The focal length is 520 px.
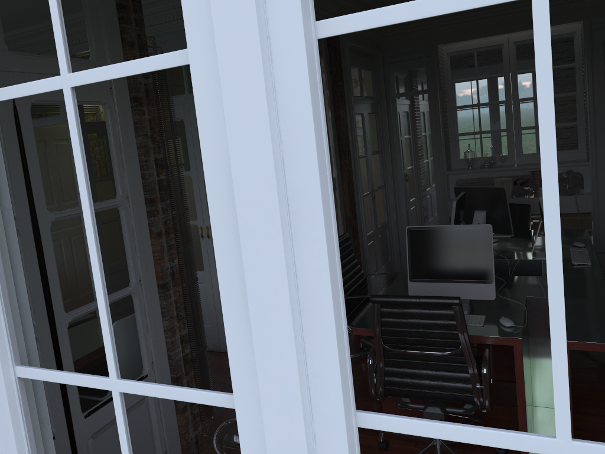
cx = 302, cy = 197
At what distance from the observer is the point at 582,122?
577cm

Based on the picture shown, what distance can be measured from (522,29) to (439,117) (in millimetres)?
1247

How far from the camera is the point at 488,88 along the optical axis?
20.1 ft

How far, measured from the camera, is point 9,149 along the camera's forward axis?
199cm

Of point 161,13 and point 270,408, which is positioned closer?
point 270,408

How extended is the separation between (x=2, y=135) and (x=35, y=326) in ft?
2.46

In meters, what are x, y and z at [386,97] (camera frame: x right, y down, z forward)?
(1.01, -1.20, 6.30)

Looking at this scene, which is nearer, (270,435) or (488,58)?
(270,435)

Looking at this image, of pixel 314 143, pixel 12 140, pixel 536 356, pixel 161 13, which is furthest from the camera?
pixel 161 13

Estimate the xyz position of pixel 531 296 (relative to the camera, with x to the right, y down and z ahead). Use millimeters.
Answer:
(1346, 580, 3075)

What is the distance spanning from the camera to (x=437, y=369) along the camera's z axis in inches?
101

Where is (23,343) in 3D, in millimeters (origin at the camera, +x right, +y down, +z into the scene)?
(-638, 332, 1195)

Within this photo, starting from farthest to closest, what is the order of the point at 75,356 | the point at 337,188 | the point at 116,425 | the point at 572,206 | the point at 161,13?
the point at 572,206 → the point at 337,188 → the point at 161,13 → the point at 116,425 → the point at 75,356

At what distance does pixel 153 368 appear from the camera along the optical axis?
2638 millimetres

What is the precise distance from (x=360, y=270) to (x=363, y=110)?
2169 mm

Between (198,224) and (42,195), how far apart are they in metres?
2.42

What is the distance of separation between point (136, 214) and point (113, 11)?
98 centimetres

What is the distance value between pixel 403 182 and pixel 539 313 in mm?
3417

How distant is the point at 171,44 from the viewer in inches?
171

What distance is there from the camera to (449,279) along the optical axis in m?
2.98

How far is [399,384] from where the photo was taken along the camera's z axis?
264cm

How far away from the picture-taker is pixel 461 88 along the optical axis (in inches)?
247

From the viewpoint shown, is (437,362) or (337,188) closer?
(437,362)
